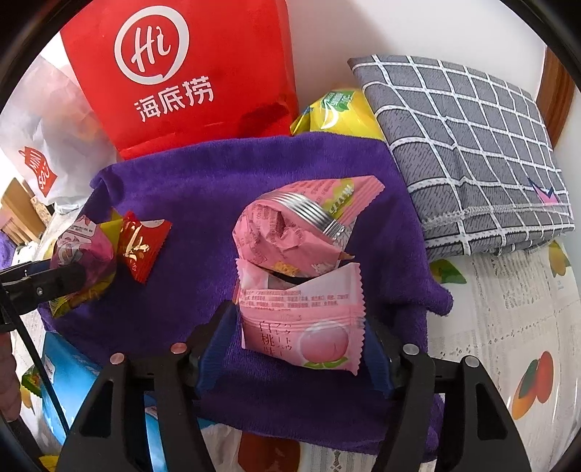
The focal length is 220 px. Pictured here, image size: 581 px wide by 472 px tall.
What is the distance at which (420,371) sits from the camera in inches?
2.35

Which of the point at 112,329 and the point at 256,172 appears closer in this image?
the point at 112,329

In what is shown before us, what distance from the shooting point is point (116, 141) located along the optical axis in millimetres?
187

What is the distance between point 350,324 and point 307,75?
28.2cm

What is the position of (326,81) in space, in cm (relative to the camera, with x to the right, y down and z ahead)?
(4.0, -21.0, 22.5)

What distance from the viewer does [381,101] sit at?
0.160 meters

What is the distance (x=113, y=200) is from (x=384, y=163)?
30.1cm

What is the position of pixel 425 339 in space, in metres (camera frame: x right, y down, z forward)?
(0.064, 0.046, 0.091)

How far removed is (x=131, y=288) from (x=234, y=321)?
4.53 inches

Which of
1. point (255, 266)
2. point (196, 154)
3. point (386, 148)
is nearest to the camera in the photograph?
point (255, 266)

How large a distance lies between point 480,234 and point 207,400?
21.0 centimetres

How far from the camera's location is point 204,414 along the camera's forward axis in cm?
9.6

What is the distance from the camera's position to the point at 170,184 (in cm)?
21.0

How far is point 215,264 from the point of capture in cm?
15.7

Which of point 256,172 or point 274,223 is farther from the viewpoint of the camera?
point 256,172

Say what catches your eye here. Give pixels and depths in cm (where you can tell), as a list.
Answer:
- magenta packet (84,254)
- pink peach packet (300,326): 9.4 cm
- grey checked cloth (471,145): 15.2 cm
- crumpled pink packet (290,232): 10.3 cm
- towel (182,189): 20.4 cm
- yellow packet (337,108): 18.2 cm

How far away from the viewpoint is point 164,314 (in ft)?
0.451

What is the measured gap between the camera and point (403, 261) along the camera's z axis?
11.5 centimetres
